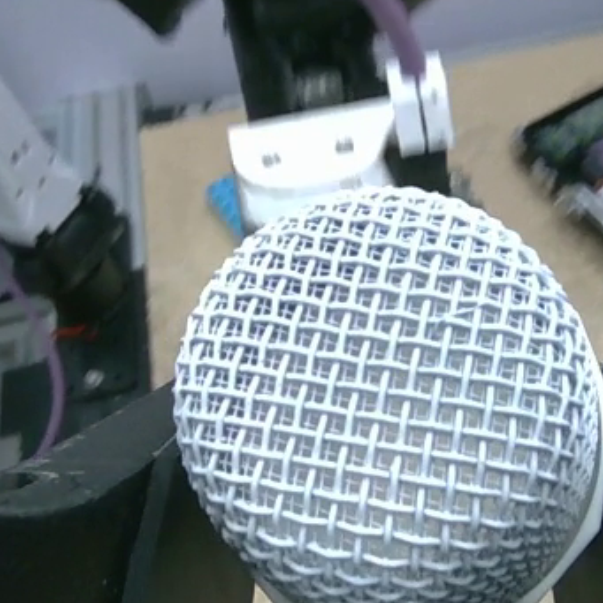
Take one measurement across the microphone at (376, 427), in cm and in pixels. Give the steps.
True size ~ 4.8 cm
Opposite edges: (199, 501), (588, 341)
Size in pixels = sqrt((588 - 199)**2 + (501 - 341)**2) = 421 px
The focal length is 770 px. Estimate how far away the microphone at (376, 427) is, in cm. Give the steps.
Depth = focal length * true size / size in pixels = 770 * 4.8 / 421 = 8.8 cm
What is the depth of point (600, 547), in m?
0.095
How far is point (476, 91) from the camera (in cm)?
86.4
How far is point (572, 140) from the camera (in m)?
0.761
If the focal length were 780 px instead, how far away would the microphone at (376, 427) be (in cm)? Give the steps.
Depth = focal length * true size / size in pixels = 780 * 4.8 / 421 = 8.9 cm
